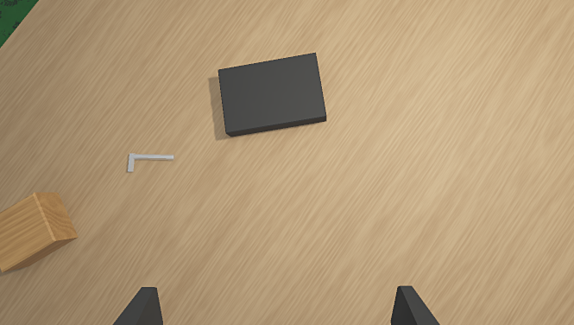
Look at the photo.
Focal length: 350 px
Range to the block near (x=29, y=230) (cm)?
31.8 cm
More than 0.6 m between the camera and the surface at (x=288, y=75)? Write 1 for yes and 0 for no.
0
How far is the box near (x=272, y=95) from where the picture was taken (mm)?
318 mm
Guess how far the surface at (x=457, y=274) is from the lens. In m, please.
0.307 m
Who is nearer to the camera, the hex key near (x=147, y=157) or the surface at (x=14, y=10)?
the hex key near (x=147, y=157)
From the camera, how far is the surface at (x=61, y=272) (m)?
0.344 m
